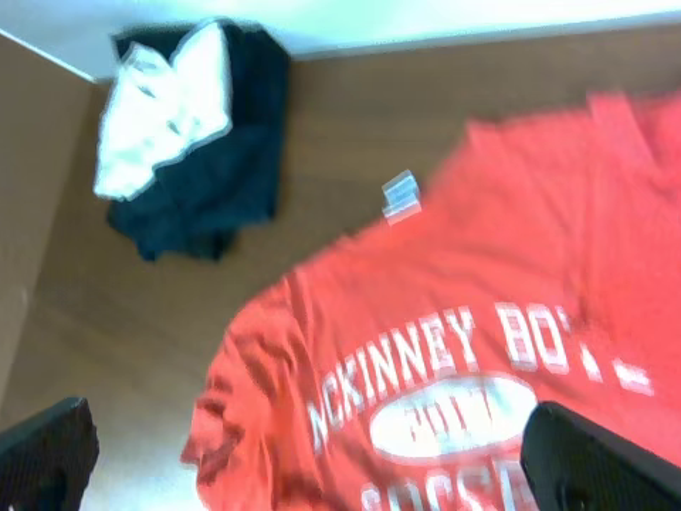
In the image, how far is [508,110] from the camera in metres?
0.420

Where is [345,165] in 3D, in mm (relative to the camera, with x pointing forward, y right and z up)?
(501, 4, 98)

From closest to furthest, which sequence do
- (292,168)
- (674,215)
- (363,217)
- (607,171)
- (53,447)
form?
1. (53,447)
2. (674,215)
3. (607,171)
4. (363,217)
5. (292,168)

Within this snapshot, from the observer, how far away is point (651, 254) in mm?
344

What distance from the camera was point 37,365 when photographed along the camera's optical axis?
74.9cm

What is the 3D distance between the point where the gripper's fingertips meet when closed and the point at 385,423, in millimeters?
344

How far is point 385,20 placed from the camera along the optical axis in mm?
465

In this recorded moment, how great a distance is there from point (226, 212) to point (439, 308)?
0.266m

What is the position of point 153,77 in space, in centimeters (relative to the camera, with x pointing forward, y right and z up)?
(56.0, -23.5, 22.4)

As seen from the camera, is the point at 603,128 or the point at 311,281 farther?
the point at 311,281

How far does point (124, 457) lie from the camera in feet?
1.925

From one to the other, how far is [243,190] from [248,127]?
0.074 meters

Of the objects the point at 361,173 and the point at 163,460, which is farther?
the point at 163,460

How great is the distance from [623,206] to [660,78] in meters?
0.103

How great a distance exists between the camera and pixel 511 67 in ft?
1.401

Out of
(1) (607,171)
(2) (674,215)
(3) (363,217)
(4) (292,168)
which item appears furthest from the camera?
(4) (292,168)

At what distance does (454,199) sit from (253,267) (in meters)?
0.243

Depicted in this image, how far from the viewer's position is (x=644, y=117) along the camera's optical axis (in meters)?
0.365

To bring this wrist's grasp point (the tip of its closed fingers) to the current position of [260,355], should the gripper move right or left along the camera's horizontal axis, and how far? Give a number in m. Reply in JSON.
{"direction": "left", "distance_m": 0.082}

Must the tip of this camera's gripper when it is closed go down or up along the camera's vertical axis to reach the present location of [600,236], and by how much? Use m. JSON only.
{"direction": "up", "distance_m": 0.049}

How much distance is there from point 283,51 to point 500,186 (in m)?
0.321

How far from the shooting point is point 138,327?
0.626 metres

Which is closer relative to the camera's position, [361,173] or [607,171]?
[607,171]

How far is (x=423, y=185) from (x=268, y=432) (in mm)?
293

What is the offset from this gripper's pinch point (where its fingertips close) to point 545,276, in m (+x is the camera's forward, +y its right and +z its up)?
(0.282, 0.169, 0.018)

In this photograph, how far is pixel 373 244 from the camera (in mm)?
462

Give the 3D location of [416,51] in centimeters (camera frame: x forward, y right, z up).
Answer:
(48.4, 7.8, 21.2)
